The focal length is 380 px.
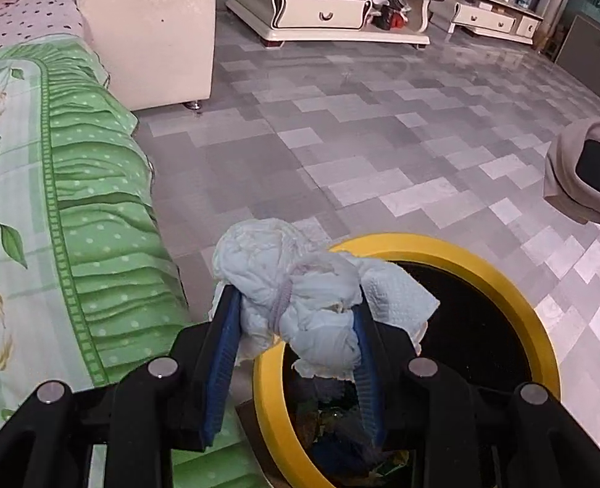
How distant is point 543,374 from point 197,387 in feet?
1.088

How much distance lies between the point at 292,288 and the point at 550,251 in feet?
4.843

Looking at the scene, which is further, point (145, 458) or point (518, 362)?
point (518, 362)

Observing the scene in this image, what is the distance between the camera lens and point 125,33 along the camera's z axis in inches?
37.52

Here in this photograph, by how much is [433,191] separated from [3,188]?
1.276 meters

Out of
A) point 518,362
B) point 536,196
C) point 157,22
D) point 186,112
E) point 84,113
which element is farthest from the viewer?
point 536,196

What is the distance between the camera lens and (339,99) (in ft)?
5.237

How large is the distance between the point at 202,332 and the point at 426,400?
0.199ft

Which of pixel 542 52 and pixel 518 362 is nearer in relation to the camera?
pixel 518 362

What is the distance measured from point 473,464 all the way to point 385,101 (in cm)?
181.3

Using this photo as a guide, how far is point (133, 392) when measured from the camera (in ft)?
0.236

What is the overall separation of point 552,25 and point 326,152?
14.125 feet

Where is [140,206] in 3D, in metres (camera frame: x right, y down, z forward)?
(-0.172, -0.037, 0.383)

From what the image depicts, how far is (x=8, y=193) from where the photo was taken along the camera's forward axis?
1.037 feet

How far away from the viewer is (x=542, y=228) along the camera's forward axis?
4.297ft

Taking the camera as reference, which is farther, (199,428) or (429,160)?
(429,160)

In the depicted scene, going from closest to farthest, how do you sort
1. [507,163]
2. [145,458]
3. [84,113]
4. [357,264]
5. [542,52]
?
[145,458] → [357,264] → [84,113] → [507,163] → [542,52]

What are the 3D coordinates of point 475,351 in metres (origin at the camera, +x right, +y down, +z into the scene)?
(0.186, 0.119, 0.365)

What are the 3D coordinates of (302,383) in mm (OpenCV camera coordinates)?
(3, 168, 436)

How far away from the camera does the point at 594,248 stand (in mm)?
1316

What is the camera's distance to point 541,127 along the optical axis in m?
1.982

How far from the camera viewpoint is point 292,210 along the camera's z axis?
1.112 metres

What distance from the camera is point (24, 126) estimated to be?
0.378 meters
